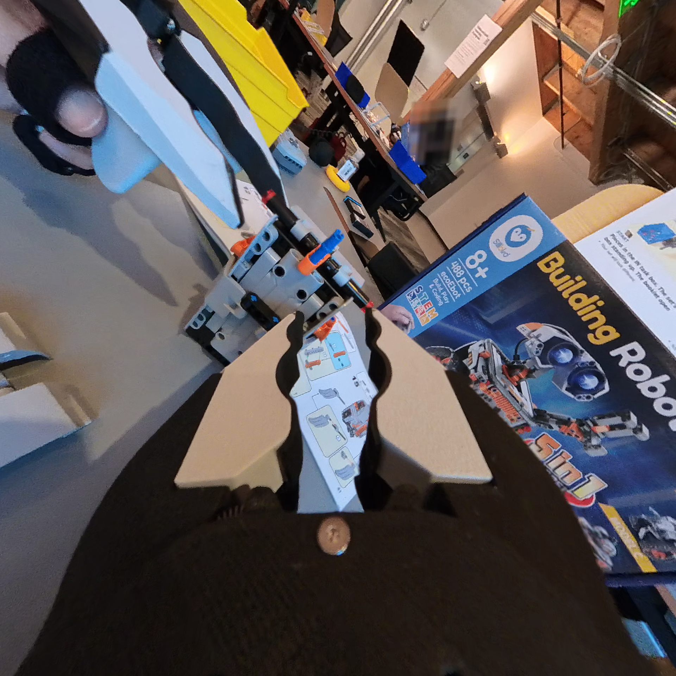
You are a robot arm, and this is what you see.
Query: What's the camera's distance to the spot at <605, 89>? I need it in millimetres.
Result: 3562
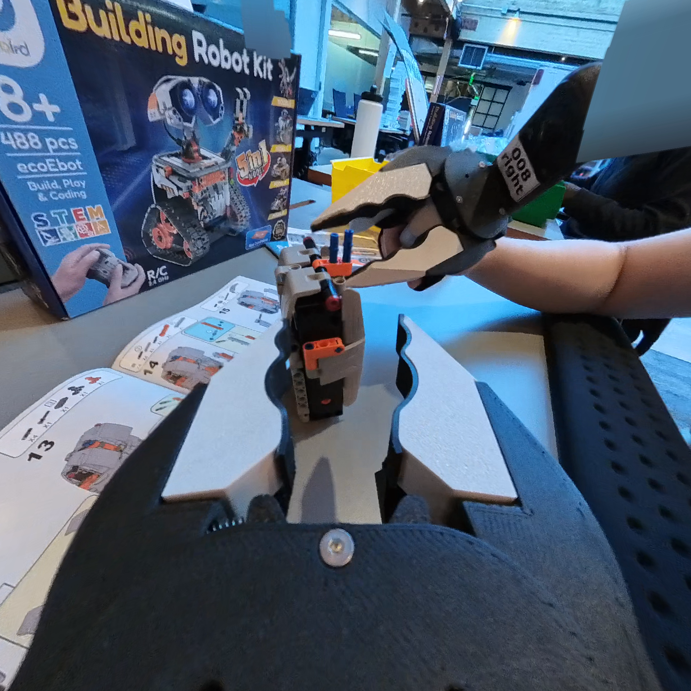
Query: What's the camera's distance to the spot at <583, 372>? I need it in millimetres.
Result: 297
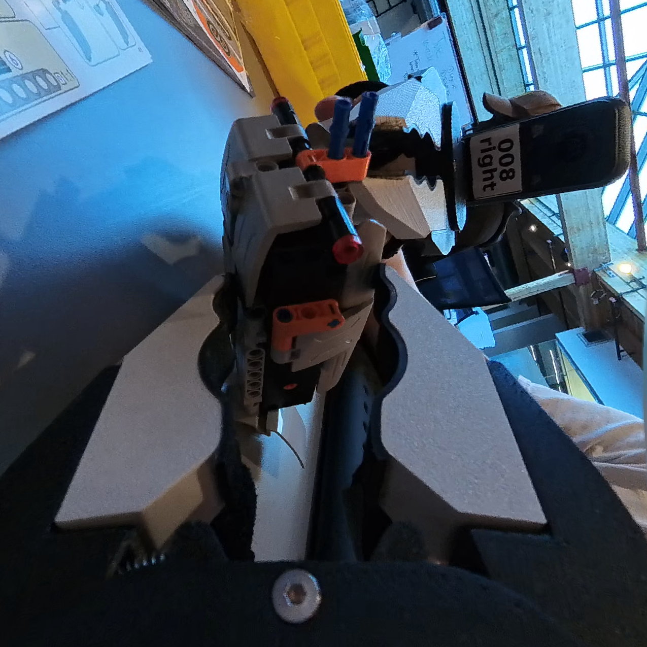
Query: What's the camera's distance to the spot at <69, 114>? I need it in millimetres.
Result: 156
